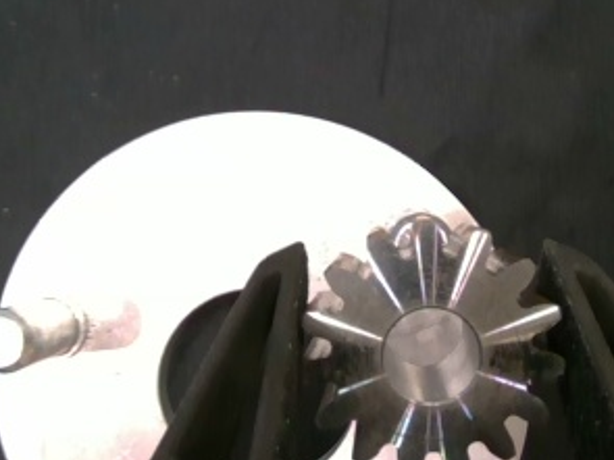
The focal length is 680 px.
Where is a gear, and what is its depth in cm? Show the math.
Position in the image: (421, 317)
Edge pixels: (311, 333), (534, 363)
Size in pixels = √((534 - 311)² + (363 - 333)²) = 225 px
Physical size ≈ 3.5 cm
Distance = focal length · physical size / size in pixels = 680 · 3.5 / 225 = 10.6 cm
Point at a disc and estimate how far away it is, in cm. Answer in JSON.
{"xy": [236, 184], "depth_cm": 16.7}
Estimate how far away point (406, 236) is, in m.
0.106
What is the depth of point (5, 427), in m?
0.174
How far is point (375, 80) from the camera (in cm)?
17.0
